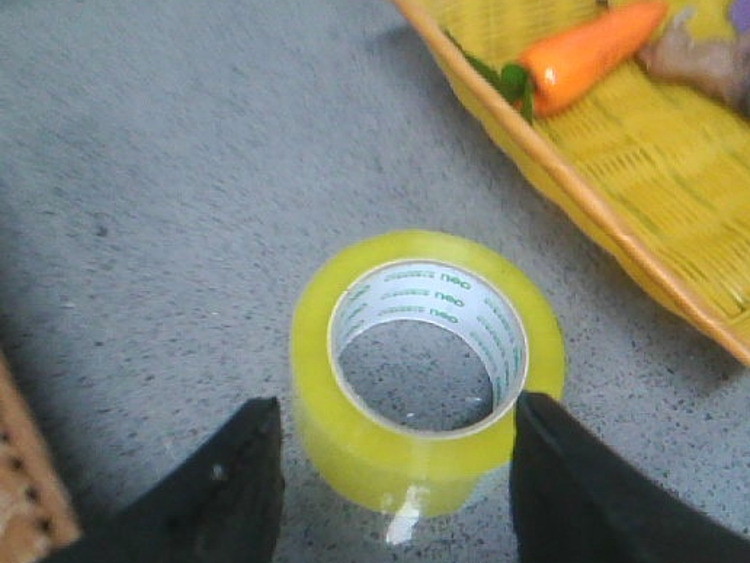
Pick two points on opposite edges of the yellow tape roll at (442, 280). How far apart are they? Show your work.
True size ≈ 12.1 cm
Edges: (324, 477), (500, 256)
Apparent size = √((500 - 324)² + (477 - 256)²) = 283 px
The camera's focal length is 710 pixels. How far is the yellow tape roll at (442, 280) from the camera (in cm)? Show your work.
Distance from the camera = focal length · true size / apparent size = 710 · 12.1 / 283 = 30.4 cm
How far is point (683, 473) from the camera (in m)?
0.325
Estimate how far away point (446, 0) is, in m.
0.409
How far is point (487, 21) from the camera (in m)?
0.430
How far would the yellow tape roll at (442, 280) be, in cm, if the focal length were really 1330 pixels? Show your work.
Distance from the camera = focal length · true size / apparent size = 1330 · 12.1 / 283 = 56.9 cm
